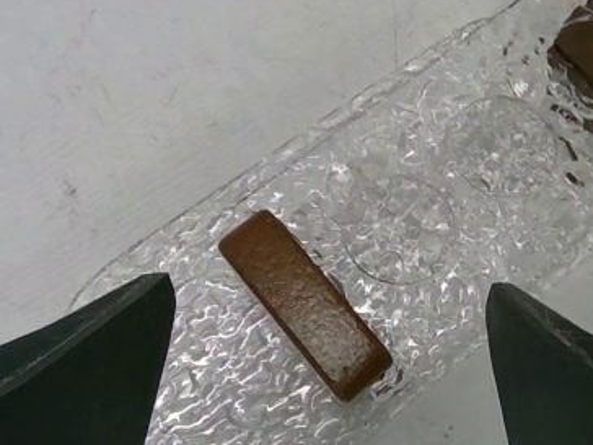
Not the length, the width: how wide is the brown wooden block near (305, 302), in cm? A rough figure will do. 2 cm
